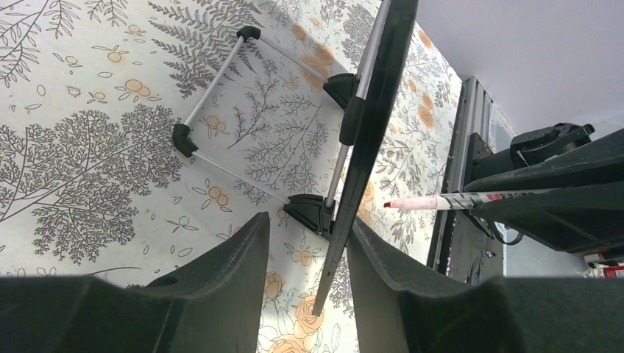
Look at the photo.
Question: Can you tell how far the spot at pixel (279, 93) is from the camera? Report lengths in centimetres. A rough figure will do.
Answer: 31

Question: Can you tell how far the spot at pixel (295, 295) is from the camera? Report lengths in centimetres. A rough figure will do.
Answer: 24

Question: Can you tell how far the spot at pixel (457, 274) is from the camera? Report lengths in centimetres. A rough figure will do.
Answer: 38

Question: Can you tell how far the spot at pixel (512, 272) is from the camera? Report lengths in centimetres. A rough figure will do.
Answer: 47

